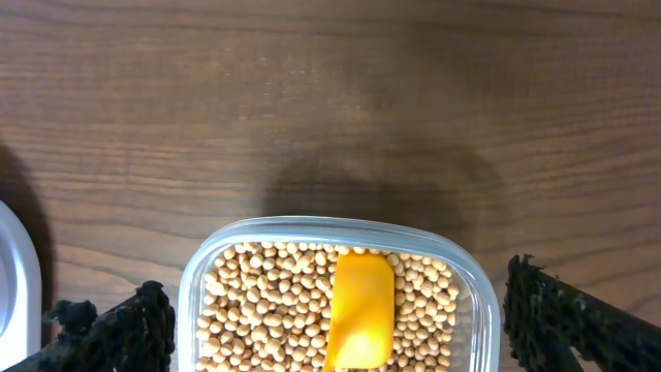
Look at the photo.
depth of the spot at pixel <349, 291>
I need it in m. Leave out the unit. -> 0.17
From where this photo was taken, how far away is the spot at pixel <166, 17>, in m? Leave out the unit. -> 0.24
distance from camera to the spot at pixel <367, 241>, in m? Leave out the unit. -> 0.16
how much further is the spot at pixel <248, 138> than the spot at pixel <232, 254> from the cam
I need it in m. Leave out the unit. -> 0.06
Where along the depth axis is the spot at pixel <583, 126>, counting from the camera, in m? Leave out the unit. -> 0.21
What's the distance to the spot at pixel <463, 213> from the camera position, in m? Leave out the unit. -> 0.22
